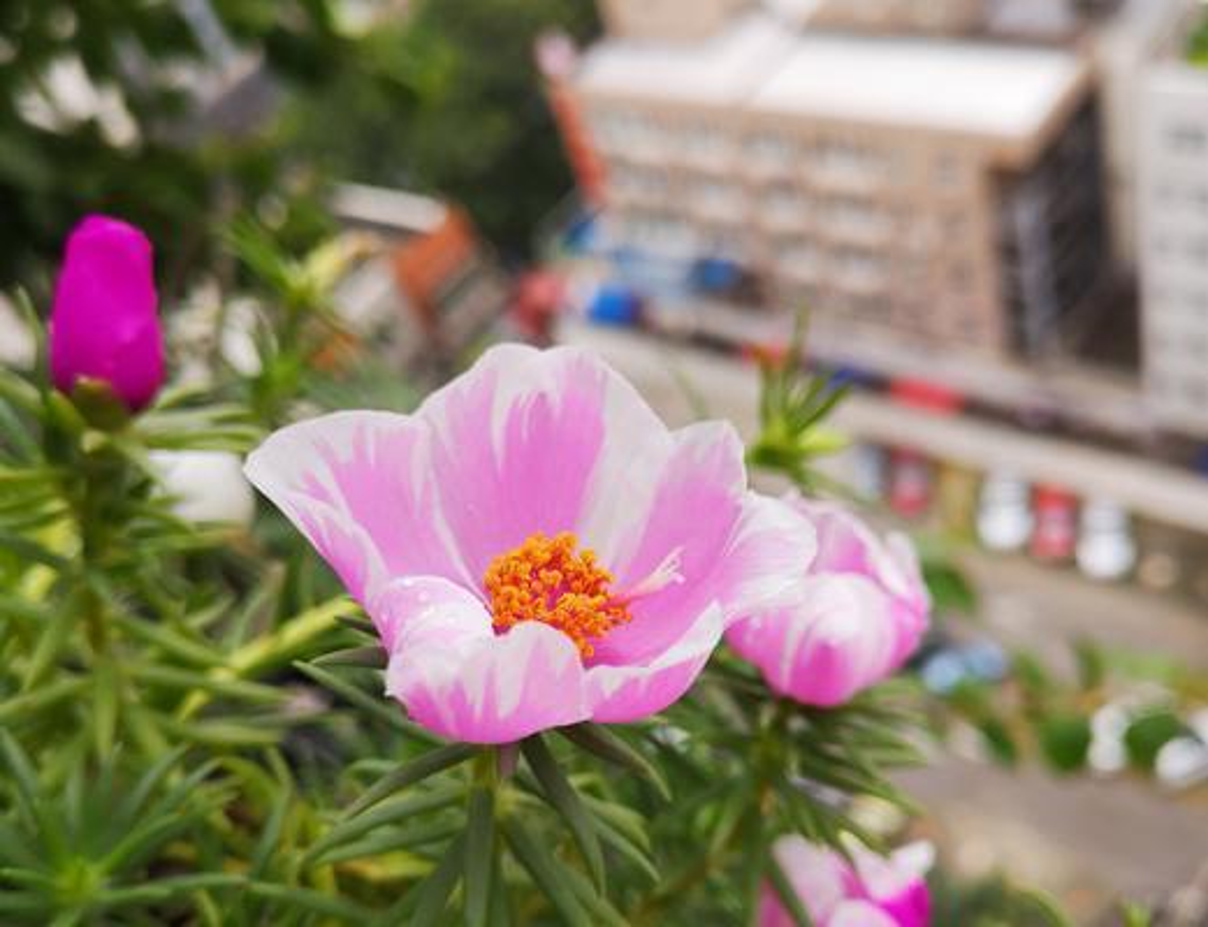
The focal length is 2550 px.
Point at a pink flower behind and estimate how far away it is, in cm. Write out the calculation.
Location: (534, 541)
Edges: (251, 476), (794, 582)
Span in the image = √((794 - 251)² + (582 - 476)²) = 553 px
Physical span ≈ 4.7 cm
Depth = focal length · physical span / span in the image = 2550 · 4.7 / 553 = 21.7 cm
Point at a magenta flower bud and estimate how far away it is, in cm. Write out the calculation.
Location: (107, 314)
Edges: (100, 216), (126, 406)
Span in the image = √((126 - 100)² + (406 - 216)²) = 192 px
Physical span ≈ 1.8 cm
Depth = focal length · physical span / span in the image = 2550 · 1.8 / 192 = 23.9 cm
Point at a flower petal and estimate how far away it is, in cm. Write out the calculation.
Location: (685, 536)
Edges: (634, 661), (724, 425)
Span in the image = √((724 - 634)² + (661 - 425)²) = 253 px
Physical span ≈ 2.2 cm
Depth = focal length · physical span / span in the image = 2550 · 2.2 / 253 = 22.2 cm
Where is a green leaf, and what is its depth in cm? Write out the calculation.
Location: (383, 816)
Edges: (302, 860), (460, 786)
Span in the image = √((460 - 302)² + (860 - 786)²) = 174 px
Physical span ≈ 1.5 cm
Depth = focal length · physical span / span in the image = 2550 · 1.5 / 174 = 22.0 cm
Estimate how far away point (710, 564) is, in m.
0.218
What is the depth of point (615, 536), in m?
0.226
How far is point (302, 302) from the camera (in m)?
0.313
